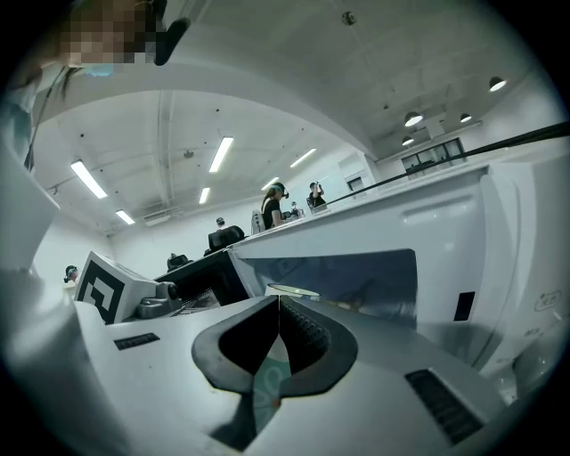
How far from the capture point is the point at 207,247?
14.775 ft

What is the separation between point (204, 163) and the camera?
3.346 meters

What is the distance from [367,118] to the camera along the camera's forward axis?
2.756 m

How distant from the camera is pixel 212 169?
280.2cm

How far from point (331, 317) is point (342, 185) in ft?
16.685

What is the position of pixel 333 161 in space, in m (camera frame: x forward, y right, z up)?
(4.475, 1.790, 2.415)

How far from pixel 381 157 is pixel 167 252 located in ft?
28.819

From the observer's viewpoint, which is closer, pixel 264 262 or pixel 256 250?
pixel 256 250

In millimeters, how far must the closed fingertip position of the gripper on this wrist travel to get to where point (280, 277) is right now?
257

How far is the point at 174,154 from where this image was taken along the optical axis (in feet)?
7.936

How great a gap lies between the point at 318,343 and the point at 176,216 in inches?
226.58

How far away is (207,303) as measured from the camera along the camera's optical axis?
237 mm

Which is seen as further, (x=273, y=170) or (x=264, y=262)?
(x=273, y=170)

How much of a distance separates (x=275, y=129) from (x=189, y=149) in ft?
7.651

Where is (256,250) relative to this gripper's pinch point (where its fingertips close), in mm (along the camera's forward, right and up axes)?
(79, -33, 20)

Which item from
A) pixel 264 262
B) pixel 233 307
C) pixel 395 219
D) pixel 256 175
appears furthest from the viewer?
pixel 256 175

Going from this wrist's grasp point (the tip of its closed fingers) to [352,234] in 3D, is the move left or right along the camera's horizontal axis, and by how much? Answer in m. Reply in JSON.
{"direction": "right", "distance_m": 0.049}

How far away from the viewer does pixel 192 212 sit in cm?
451.1

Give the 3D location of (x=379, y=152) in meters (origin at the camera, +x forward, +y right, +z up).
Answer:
(4.156, 3.675, 2.891)

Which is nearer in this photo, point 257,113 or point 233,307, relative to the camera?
point 233,307

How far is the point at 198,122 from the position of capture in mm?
2014

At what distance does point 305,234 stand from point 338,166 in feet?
17.048

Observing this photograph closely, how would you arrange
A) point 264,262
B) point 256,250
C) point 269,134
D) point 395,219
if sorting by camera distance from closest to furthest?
point 395,219, point 256,250, point 264,262, point 269,134

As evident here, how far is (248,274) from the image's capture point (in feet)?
0.908

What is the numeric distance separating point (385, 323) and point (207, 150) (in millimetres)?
4096

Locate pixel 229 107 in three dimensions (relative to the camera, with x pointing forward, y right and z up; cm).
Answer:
(203.5, -110.2, 240.0)

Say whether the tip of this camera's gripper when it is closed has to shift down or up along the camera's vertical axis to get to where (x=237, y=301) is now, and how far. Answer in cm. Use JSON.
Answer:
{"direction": "down", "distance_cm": 11.1}
